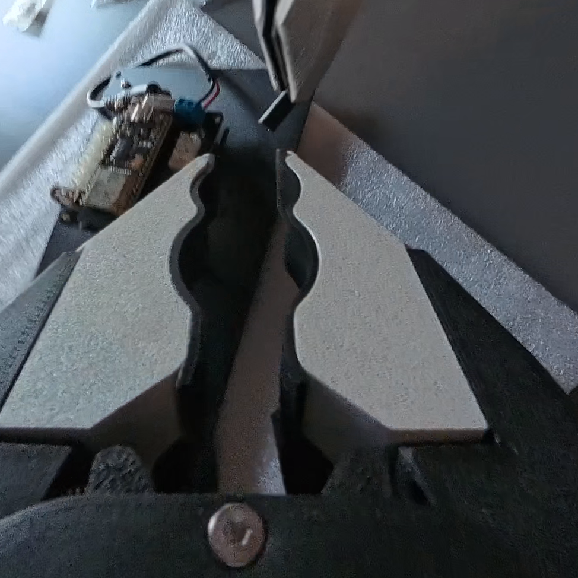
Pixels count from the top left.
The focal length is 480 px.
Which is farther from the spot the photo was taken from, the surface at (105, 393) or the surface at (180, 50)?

surface at (180, 50)

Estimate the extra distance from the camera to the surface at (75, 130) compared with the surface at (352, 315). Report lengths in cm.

18.2

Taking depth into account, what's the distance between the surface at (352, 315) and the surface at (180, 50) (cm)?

20.7

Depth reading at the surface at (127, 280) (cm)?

8.7

